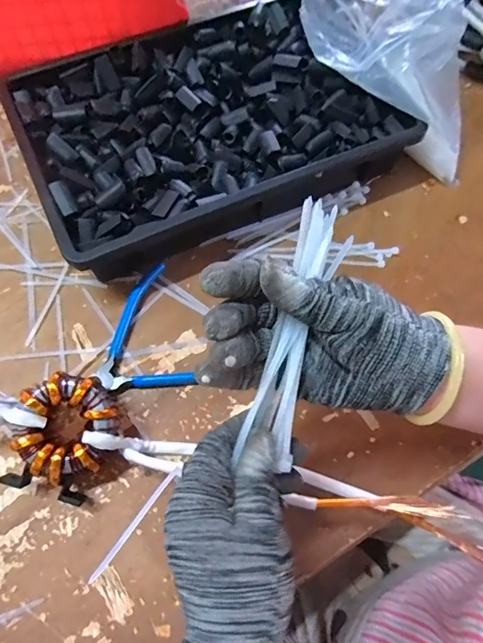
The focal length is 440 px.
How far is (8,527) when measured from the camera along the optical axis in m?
0.340

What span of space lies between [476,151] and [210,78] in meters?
0.310

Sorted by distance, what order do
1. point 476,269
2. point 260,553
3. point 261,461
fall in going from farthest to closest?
point 476,269, point 261,461, point 260,553

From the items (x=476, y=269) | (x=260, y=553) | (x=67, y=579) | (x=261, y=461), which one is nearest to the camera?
(x=260, y=553)

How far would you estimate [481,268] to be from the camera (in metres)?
0.446

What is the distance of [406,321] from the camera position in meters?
0.239

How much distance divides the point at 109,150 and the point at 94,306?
0.159m

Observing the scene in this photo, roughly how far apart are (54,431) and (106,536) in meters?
0.093

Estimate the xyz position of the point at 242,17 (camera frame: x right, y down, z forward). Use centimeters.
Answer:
(0.1, -33.0, 49.4)

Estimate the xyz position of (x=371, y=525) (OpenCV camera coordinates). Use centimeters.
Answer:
(10.5, 16.5, 34.2)

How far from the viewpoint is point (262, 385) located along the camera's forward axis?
0.252m

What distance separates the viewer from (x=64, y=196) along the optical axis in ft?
1.310

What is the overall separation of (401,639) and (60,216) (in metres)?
0.411

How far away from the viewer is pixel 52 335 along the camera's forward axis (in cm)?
40.8

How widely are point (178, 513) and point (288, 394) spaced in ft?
0.294

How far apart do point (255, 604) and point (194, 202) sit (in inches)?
12.89

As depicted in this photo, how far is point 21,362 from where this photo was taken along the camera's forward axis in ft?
1.292

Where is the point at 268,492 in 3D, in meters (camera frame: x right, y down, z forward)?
(0.014, 0.091, 0.226)

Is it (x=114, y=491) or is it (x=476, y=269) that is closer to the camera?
(x=114, y=491)

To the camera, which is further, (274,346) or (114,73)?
(114,73)

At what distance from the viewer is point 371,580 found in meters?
0.453

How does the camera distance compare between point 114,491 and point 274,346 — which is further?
point 114,491

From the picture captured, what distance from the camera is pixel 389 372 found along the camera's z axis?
23.8 centimetres
